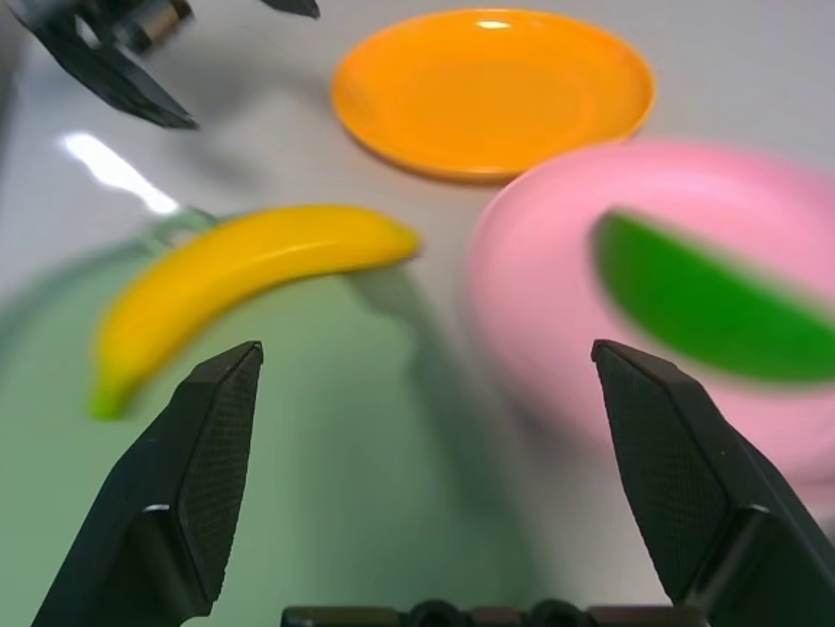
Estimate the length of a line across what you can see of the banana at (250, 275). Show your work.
True span ≈ 13.9 cm
Opposite edges: (95, 362), (370, 210)
Span in the image = √((370 − 95)² + (362 − 210)²) = 314 px
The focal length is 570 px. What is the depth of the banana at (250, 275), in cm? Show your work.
Distance = focal length × true span ÷ span in the image = 570 × 13.9 ÷ 314 = 25.2 cm
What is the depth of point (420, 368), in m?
0.247
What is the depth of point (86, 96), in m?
0.417
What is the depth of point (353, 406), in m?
0.237
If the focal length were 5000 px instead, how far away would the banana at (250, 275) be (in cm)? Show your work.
Distance = focal length × true span ÷ span in the image = 5000 × 13.9 ÷ 314 = 221.3 cm
